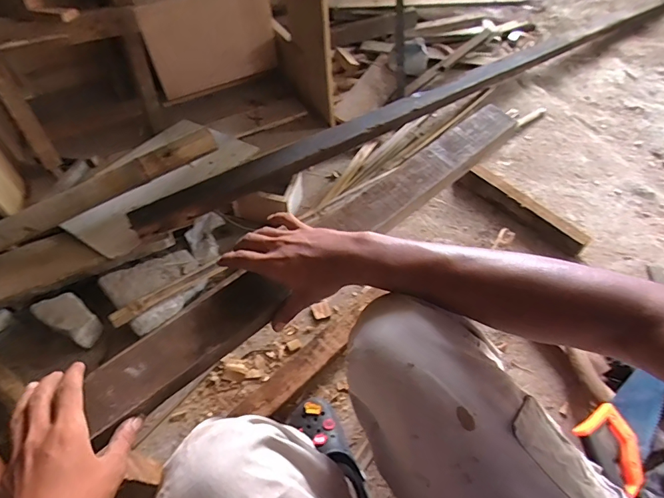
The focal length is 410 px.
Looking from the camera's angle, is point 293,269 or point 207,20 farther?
point 207,20

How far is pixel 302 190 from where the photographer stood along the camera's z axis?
1159 millimetres

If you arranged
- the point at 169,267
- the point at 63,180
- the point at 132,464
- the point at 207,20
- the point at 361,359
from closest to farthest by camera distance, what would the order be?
the point at 361,359, the point at 132,464, the point at 169,267, the point at 63,180, the point at 207,20

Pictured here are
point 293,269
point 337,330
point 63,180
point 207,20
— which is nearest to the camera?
point 293,269

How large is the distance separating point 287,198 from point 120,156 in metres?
0.529

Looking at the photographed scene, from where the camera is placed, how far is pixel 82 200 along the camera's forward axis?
968 millimetres

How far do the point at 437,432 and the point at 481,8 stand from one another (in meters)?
1.719

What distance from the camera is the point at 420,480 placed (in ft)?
1.224

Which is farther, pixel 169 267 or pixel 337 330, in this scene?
pixel 169 267

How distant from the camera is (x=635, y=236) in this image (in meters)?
1.060

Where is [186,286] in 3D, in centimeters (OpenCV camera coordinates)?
(-33.6, 8.7, 94.9)

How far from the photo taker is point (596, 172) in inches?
46.88

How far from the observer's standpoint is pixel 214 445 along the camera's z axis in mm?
319

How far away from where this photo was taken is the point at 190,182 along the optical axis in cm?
116.8

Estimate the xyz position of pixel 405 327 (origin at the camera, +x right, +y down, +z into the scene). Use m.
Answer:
(0.067, 0.072, 0.376)

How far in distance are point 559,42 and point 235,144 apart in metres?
1.447

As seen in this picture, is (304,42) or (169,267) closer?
(169,267)

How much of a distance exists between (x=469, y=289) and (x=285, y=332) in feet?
2.009

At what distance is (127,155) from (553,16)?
1.987 meters

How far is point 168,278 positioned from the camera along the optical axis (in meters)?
0.963

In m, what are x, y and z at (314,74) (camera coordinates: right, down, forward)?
(-0.052, -0.523, 1.228)

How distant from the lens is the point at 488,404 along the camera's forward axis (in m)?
0.351

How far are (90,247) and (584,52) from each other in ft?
6.052
